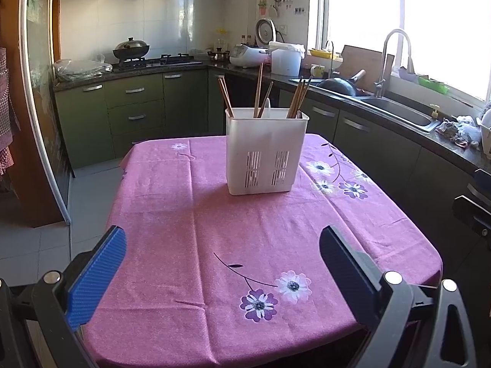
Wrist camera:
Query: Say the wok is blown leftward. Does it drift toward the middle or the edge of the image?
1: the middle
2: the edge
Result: 2: the edge
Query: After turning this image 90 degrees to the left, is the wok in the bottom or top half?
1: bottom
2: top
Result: 1: bottom
